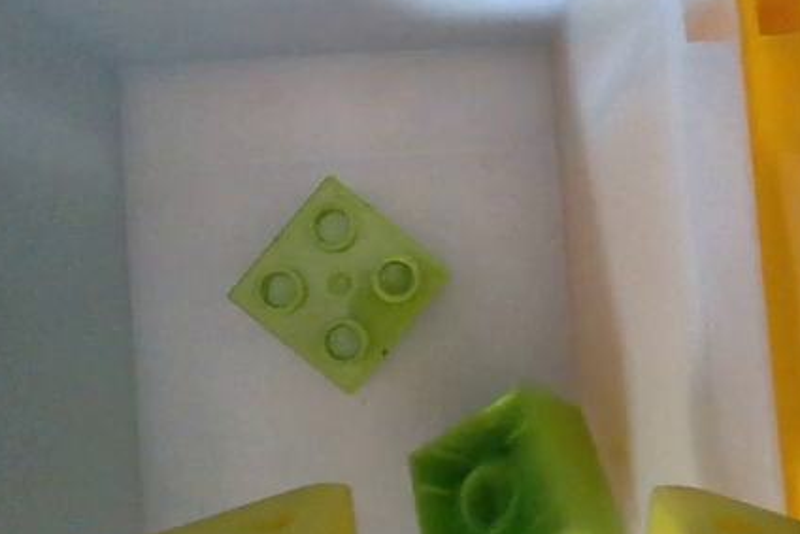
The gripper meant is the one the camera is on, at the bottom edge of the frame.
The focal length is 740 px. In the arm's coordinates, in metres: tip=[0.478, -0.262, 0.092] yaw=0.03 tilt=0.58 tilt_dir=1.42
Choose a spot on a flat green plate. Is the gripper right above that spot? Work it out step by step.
Flat green plate: pixel (342, 297)
Where the gripper would land: (476, 467)
Offset right in the picture ~ -0.026 m
Offset up in the picture ~ 0.031 m
Picture right, in the arm's axes = (cos(yaw), sin(yaw)) = (cos(0.03), sin(0.03)) = (1.000, 0.030)
Picture up, in the arm's axes = (-sin(yaw), cos(yaw)) = (-0.030, 1.000)
Move = offset right * picture right + offset up * picture up = -0.026 * (1.000, 0.030) + 0.031 * (-0.030, 1.000) = (-0.027, 0.030) m
New position = tip + move = (0.478, -0.262) + (-0.027, 0.030) = (0.451, -0.232) m
Length of the move = sqrt((-0.027)**2 + 0.030**2) = 0.040 m
Lined up (within 0.02 m)? 0.040 >= 0.02, so no
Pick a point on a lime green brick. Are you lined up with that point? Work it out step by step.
Lime green brick: pixel (514, 502)
Where the gripper would land: (476, 467)
Offset right in the picture ~ 0.006 m
Offset up in the picture ~ -0.004 m
Picture right, in the arm's axes = (cos(yaw), sin(yaw)) = (cos(0.03), sin(0.03)) = (1.000, 0.030)
Picture up, in the arm's axes = (-sin(yaw), cos(yaw)) = (-0.030, 1.000)
Move = offset right * picture right + offset up * picture up = 0.006 * (1.000, 0.030) + (-0.004) * (-0.030, 1.000) = (0.006, -0.004) m
New position = tip + move = (0.478, -0.262) + (0.006, -0.004) = (0.484, -0.266) m
Length of the move = sqrt(0.006**2 + (-0.004)**2) = 0.007 m
Lined up (within 0.02 m)? 0.007 < 0.02, so yes
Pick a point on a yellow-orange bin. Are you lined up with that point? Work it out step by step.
Yellow-orange bin: pixel (774, 180)
Where the gripper would land: (476, 467)
Offset right in the picture ~ 0.035 m
Offset up in the picture ~ 0.044 m
Picture right, in the arm's axes = (cos(yaw), sin(yaw)) = (cos(0.03), sin(0.03)) = (1.000, 0.030)
Picture up, in the arm's axes = (-sin(yaw), cos(yaw)) = (-0.030, 1.000)
Move = offset right * picture right + offset up * picture up = 0.035 * (1.000, 0.030) + 0.044 * (-0.030, 1.000) = (0.034, 0.045) m
New position = tip + move = (0.478, -0.262) + (0.034, 0.045) = (0.512, -0.217) m
Length of the move = sqrt(0.034**2 + 0.045**2) = 0.056 m
Lined up (within 0.02 m)? 0.056 >= 0.02, so no
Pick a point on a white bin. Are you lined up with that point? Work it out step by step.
White bin: pixel (40, 276)
Where the gripper would land: (476, 467)
Offset right in the picture ~ -0.076 m
Offset up in the picture ~ 0.034 m
Picture right, in the arm's axes = (cos(yaw), sin(yaw)) = (cos(0.03), sin(0.03)) = (1.000, 0.030)
Picture up, in the arm's axes = (-sin(yaw), cos(yaw)) = (-0.030, 1.000)
Move = offset right * picture right + offset up * picture up = -0.076 * (1.000, 0.030) + 0.034 * (-0.030, 1.000) = (-0.077, 0.032) m
New position = tip + move = (0.478, -0.262) + (-0.077, 0.032) = (0.401, -0.230) m
Length of the move = sqrt((-0.077)**2 + 0.032**2) = 0.083 m
Lined up (within 0.02 m)? 0.083 >= 0.02, so no
